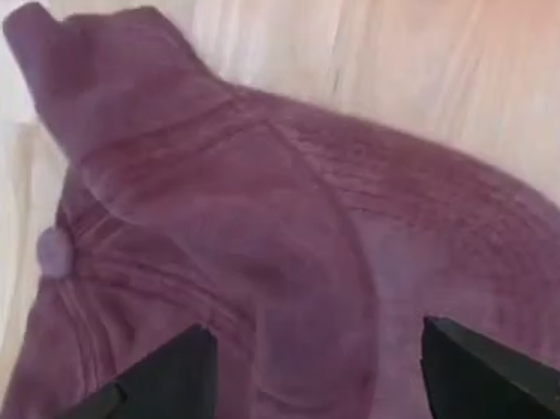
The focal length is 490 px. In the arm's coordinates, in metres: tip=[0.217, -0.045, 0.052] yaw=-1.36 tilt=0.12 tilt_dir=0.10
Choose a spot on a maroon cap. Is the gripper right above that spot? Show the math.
Maroon cap: at (297, 273)
Spot straight below the gripper: (298, 265)
Offset right in the picture ≈ -0.001 m
Offset up in the picture ≈ -0.003 m
Picture right, in the arm's axes = (cos(yaw), sin(yaw)) = (cos(-1.36), sin(-1.36)) = (0.209, -0.978)
Picture up, in the arm's axes = (-sin(yaw), cos(yaw)) = (0.978, 0.209)
Move = offset right * picture right + offset up * picture up = -0.001 * (0.209, -0.978) + (-0.003) * (0.978, 0.209) = (-0.003, 0.000) m
Target = tip + move = (0.217, -0.045) + (-0.003, 0.000) = (0.214, -0.045) m
Length of the move = sqrt((-0.003)^2 + 0.000^2) = 0.003 m
Lined up (within 0.02 m)? 0.003 < 0.02, so yes
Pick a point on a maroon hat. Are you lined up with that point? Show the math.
Maroon hat: at (310, 303)
Spot straight below the gripper: (298, 265)
Offset right in the picture ≈ 0.004 m
Offset up in the picture ≈ -0.014 m
Picture right, in the arm's axes = (cos(yaw), sin(yaw)) = (cos(-1.36), sin(-1.36)) = (0.209, -0.978)
Picture up, in the arm's axes = (-sin(yaw), cos(yaw)) = (0.978, 0.209)
Move = offset right * picture right + offset up * picture up = 0.004 * (0.209, -0.978) + (-0.014) * (0.978, 0.209) = (-0.013, -0.007) m
Target = tip + move = (0.217, -0.045) + (-0.013, -0.007) = (0.204, -0.052) m
Length of the move = sqrt((-0.013)^2 + (-0.007)^2) = 0.015 m
Lined up (within 0.02 m)? 0.015 < 0.02, so yes
